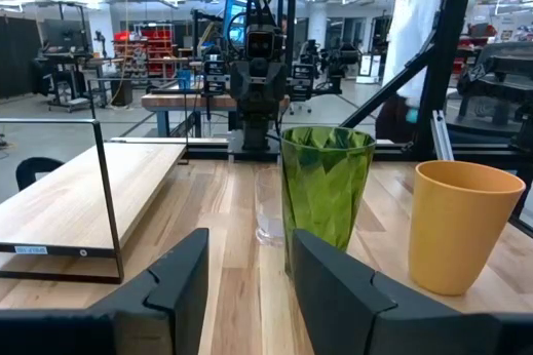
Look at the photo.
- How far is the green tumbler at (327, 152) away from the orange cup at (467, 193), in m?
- 0.127 metres
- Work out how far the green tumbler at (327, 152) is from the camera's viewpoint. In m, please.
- 0.283 metres
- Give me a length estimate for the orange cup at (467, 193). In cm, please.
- 13.5 centimetres
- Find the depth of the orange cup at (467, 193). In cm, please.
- 28.3 centimetres
